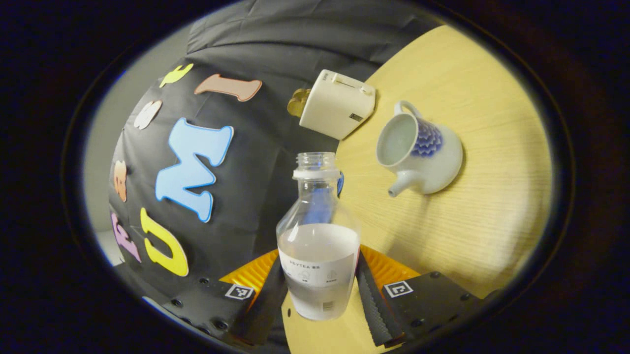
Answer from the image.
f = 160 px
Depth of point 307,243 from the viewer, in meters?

0.090 m, roughly.

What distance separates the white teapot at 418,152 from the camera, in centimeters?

Roughly 10.2 cm from the viewpoint.

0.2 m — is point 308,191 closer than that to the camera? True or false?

true

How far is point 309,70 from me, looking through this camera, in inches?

I'd say 20.4 in.

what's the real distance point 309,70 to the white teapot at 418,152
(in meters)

That's roughly 0.664 m.

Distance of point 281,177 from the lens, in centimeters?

That's 52.0 cm.

